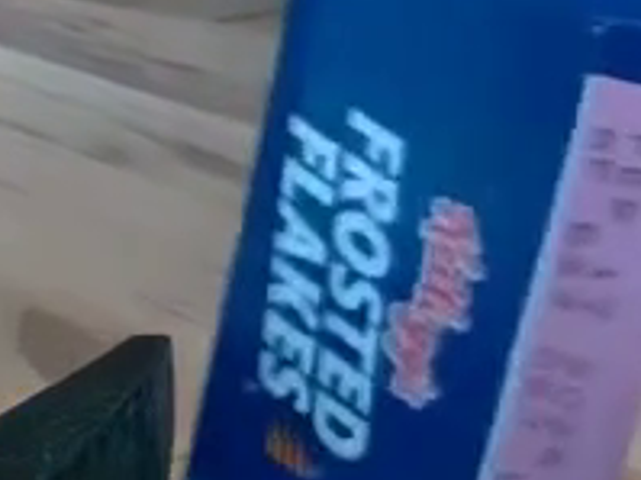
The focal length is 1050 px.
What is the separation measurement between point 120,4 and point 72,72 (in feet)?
0.064

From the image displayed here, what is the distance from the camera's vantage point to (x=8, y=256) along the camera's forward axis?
25.2 centimetres

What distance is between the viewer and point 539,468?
0.313 feet

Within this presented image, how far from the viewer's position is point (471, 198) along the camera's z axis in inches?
3.68

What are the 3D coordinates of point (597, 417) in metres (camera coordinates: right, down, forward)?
(0.025, 0.016, 0.094)

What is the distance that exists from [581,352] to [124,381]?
1.60 inches

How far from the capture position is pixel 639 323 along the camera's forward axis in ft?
0.302

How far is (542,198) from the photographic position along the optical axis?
92 millimetres

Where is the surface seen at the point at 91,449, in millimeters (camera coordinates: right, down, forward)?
(-18, 16, 82)

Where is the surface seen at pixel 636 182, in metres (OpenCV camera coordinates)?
(0.027, -0.005, 0.090)

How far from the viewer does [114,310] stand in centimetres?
24.6

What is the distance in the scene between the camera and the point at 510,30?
91 millimetres

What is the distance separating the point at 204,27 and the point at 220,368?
140mm

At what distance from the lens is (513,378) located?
0.310 ft

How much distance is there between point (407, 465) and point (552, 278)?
0.022 metres

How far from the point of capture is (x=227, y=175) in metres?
0.233

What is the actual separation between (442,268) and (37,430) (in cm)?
3.7
